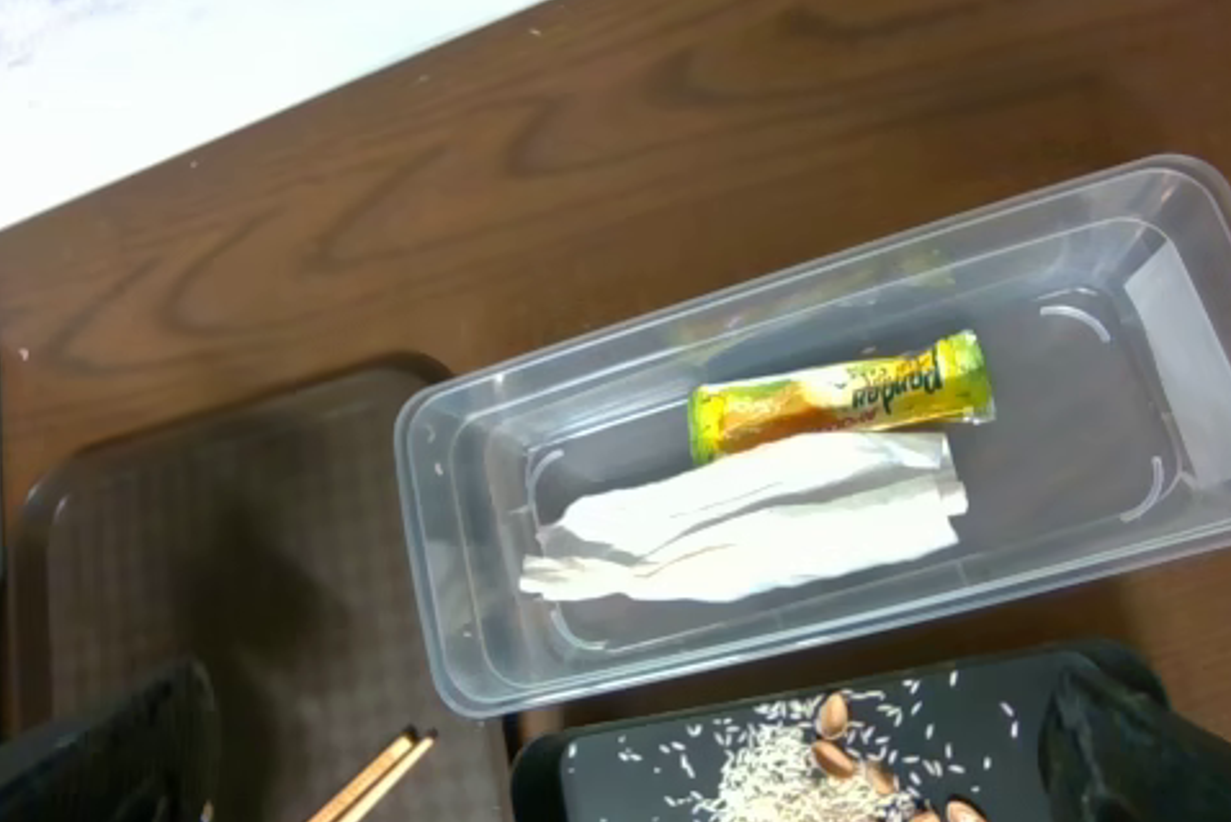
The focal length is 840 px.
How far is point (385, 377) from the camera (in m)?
0.464
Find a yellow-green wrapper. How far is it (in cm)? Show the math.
Location: (925, 385)
Edge pixels: (692, 417), (985, 374)
Size in pixels = sqrt((985 - 692)**2 + (417 - 374)**2) = 296 px
Actual size ~ 12.8 cm
Distance = focal length * actual size / size in pixels = 840 * 12.8 / 296 = 36.3 cm
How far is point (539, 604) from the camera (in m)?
0.406
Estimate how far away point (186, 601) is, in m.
0.476
